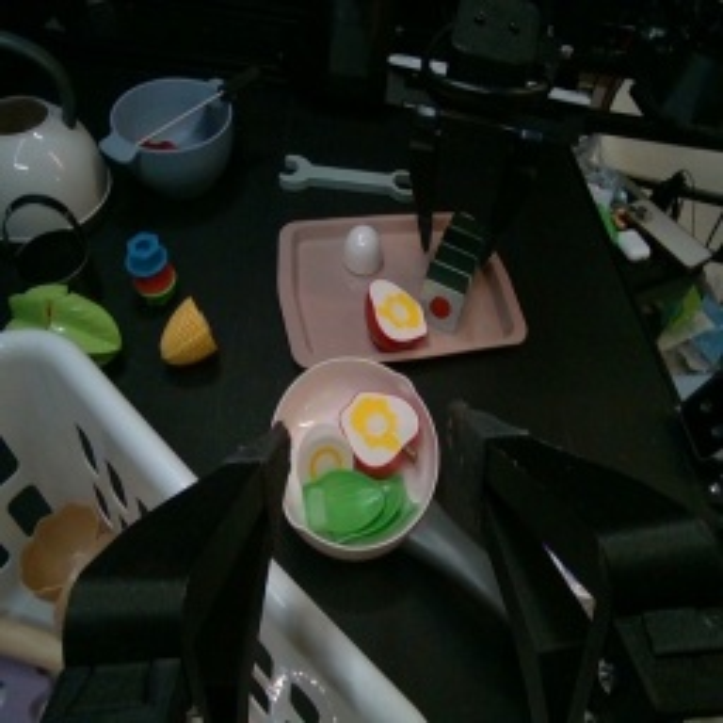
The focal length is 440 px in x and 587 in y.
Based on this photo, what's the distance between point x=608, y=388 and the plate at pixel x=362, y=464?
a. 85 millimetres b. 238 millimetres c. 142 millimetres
b.
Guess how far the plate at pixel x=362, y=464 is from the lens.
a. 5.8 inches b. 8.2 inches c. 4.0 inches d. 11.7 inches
d.
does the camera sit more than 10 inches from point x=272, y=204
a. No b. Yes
b.
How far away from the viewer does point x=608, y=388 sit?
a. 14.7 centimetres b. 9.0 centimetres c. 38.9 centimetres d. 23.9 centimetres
c.
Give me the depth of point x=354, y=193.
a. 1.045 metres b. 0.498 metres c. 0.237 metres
b.
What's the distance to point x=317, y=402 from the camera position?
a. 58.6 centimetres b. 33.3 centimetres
b.
